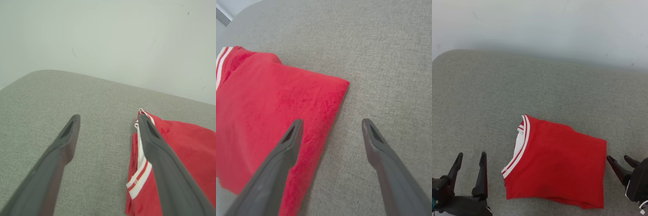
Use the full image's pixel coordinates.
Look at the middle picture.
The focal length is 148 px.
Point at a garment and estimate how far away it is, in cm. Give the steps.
Location: (265, 111)
Opposite edges: (231, 192), (282, 64)
Size in the image = √((282 − 231)² + (192 − 64)²) = 138 px
Real size ≈ 14.1 cm
Distance from the camera = focal length × real size ÷ size in the image = 148 × 14.1 ÷ 138 = 15.1 cm
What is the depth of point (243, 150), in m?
0.143
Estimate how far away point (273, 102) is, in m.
0.150
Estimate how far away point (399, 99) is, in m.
0.133
